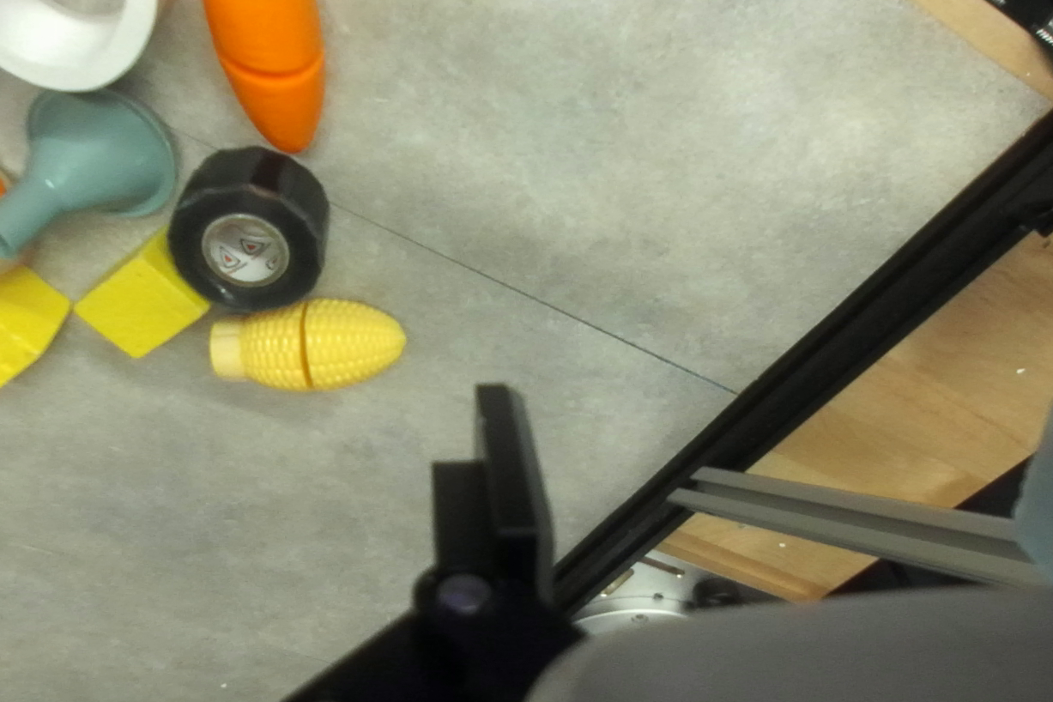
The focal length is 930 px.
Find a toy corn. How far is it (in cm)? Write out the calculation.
Pixel: (311, 346)
Opposite edges: (208, 347), (406, 341)
Size in pixels = sqrt((406 - 208)**2 + (347 - 341)**2) = 198 px
True size ~ 7.9 cm
Depth = focal length * true size / size in pixels = 930 * 7.9 / 198 = 37.1 cm
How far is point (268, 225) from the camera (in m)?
0.326
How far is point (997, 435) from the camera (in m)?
0.423
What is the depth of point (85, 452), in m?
0.455
